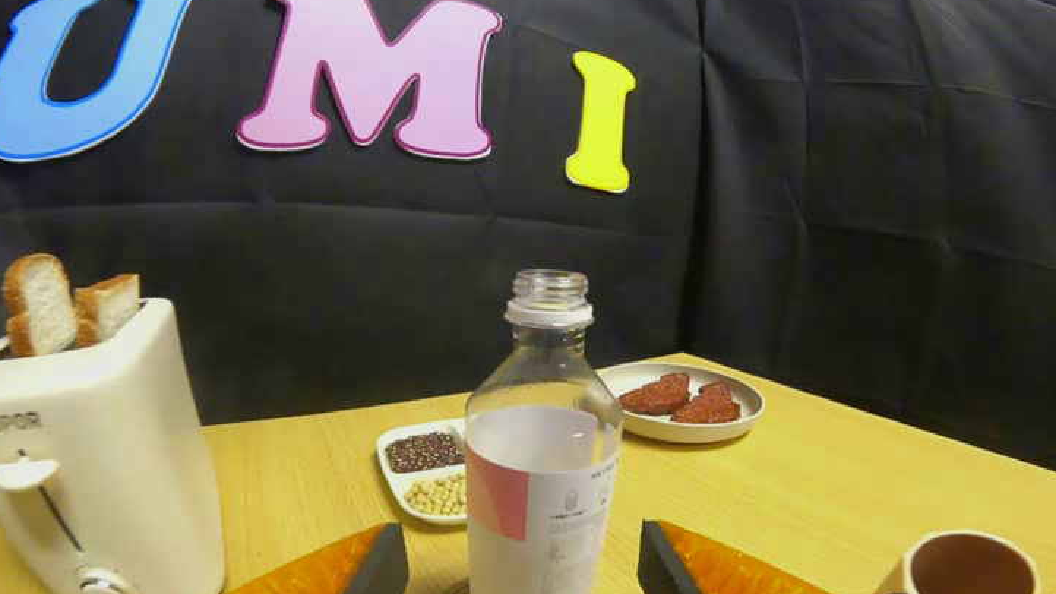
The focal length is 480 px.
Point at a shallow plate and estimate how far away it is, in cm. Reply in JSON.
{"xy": [628, 378], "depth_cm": 61.3}
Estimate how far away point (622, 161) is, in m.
0.870
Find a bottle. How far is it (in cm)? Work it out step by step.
Location: (543, 422)
Opposite edges: (465, 458), (616, 458)
Span in the image = 616 − 465 = 151 px
Physical span ≈ 5.3 cm
Depth = focal length × physical span ÷ span in the image = 480 × 5.3 ÷ 151 = 16.8 cm
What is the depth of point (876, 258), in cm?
85.9
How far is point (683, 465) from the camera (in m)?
0.406
